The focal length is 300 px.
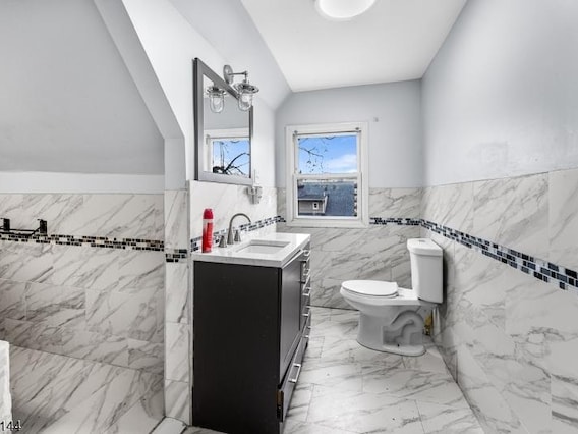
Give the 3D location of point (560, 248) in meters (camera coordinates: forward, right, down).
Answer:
(0.96, 0.89, 0.10)

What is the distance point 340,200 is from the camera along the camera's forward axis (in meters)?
3.35

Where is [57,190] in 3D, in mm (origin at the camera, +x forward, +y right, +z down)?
(2214, -1715, -200)

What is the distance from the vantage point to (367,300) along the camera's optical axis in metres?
2.34

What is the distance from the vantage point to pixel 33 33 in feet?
4.95

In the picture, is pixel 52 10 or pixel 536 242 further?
pixel 52 10

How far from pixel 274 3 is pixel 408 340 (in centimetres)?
263

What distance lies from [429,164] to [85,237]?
9.50 ft

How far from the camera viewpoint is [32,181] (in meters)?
2.27

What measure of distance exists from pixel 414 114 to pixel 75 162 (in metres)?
3.02

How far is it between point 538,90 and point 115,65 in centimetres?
193

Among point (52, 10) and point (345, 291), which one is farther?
point (345, 291)

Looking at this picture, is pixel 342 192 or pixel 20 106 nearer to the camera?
pixel 20 106

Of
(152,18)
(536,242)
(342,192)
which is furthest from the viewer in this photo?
(342,192)

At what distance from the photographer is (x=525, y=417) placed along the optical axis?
117cm

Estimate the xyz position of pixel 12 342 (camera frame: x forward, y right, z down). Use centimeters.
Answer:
(245, -226, 103)

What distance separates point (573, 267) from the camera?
35.5 inches

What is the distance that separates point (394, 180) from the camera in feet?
10.3

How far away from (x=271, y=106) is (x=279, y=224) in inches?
51.0

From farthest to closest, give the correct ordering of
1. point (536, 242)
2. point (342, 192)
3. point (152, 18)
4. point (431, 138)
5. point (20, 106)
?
point (342, 192), point (431, 138), point (20, 106), point (152, 18), point (536, 242)

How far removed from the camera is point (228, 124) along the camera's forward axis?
215 centimetres

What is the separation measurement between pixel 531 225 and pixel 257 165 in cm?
212

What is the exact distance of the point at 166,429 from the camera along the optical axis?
1.57 meters
